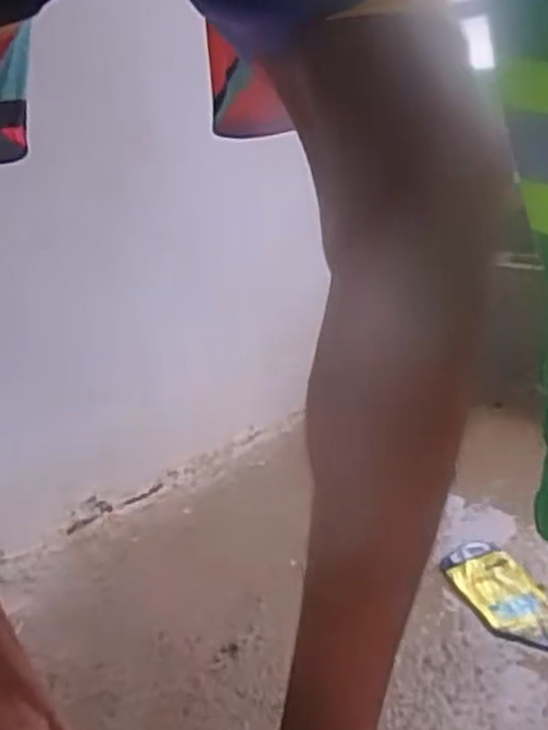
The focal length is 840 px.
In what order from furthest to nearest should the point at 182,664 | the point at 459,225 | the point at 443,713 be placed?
the point at 182,664, the point at 443,713, the point at 459,225

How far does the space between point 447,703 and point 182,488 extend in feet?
1.625

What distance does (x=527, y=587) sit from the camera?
0.852 metres

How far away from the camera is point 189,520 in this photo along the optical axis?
1.110 meters

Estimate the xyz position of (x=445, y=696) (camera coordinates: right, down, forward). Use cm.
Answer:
(14.3, 27.0, 73.4)

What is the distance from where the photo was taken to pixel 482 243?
46.1cm

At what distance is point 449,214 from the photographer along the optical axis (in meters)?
0.461

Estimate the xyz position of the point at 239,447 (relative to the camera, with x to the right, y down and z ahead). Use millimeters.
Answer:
(-44, 108, 1187)

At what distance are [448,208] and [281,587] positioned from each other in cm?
56.5

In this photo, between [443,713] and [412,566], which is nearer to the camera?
[412,566]

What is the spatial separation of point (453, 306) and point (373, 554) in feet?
0.475

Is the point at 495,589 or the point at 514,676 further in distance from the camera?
the point at 495,589

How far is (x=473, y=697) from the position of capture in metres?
0.727

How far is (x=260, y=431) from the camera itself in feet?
4.041

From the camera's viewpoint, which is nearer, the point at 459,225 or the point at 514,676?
the point at 459,225

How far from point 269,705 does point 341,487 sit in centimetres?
34.6

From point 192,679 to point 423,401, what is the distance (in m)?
0.421

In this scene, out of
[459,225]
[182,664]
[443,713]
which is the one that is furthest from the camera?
[182,664]

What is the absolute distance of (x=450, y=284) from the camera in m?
0.468

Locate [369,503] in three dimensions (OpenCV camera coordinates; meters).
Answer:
(0.054, 0.075, 0.483)

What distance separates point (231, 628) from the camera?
2.758 feet

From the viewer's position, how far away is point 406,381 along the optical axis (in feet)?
1.566

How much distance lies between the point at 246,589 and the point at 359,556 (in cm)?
46.5
